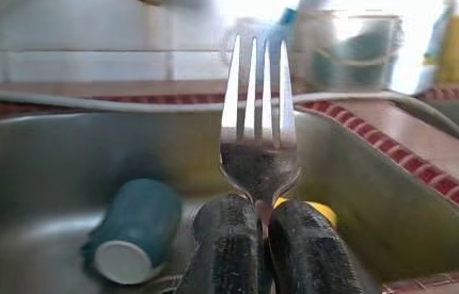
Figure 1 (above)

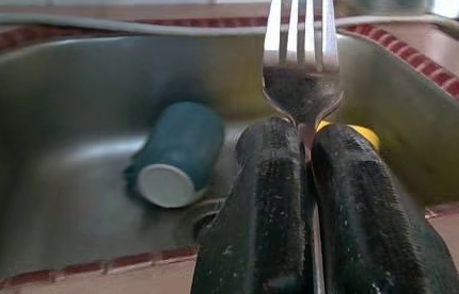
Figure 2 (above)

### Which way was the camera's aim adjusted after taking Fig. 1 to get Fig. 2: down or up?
Down

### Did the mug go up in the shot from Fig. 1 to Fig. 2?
Yes

